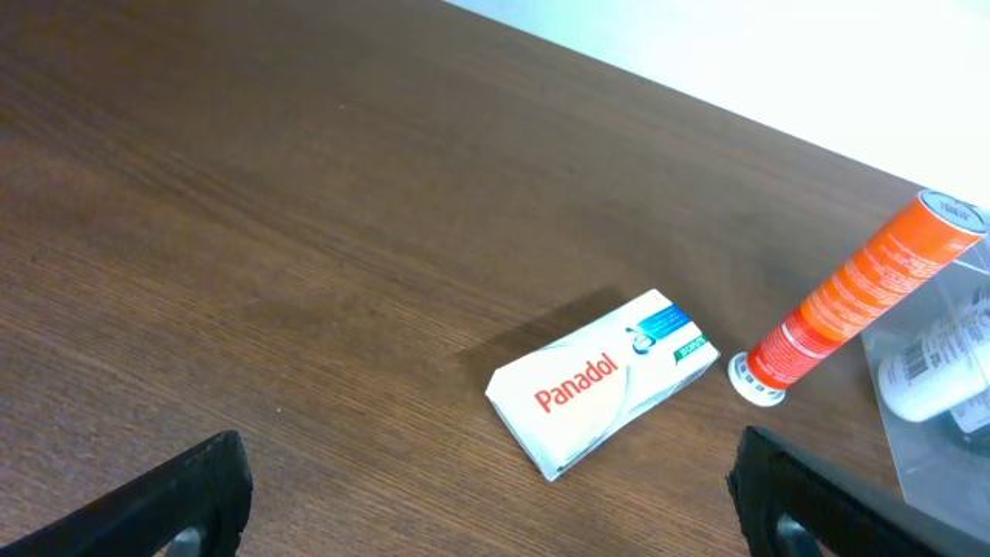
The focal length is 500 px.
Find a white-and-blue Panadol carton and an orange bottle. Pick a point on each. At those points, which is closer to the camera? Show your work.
White-and-blue Panadol carton: pixel (576, 389), depth ~ 23.2 cm
Orange bottle: pixel (936, 226), depth ~ 19.7 cm
Compare the depths: 19.7 < 23.2
Answer: orange bottle
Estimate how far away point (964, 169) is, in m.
0.530
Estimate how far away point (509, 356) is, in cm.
27.1
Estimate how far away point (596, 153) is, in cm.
43.0
